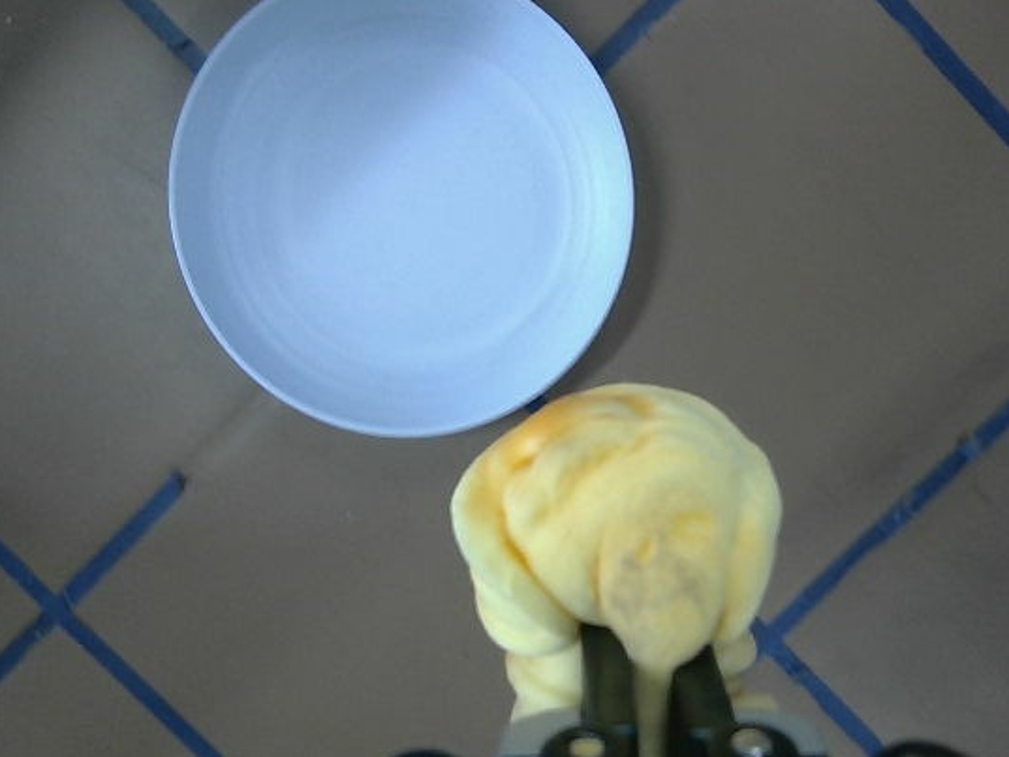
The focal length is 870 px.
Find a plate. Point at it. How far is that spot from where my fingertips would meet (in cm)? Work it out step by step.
Where the fingertips would meet: at (642, 673), depth: about 16.0 cm
Plate: at (401, 181), depth: about 39.5 cm
Ahead = object depth - fingertip depth = 39.5 - 16.0 = 23.5 cm
Right of the fingertips: about -9.2 cm
Down from the fingertips: about -13.8 cm
Straight-line distance = sqrt(ahead^2 + right^2 + down^2) = sqrt(23.5^2 + (-9.2)^2 + (-13.8)^2) = 28.8 cm
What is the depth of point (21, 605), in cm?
42.5
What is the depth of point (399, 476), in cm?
41.4
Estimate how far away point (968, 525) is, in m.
0.409
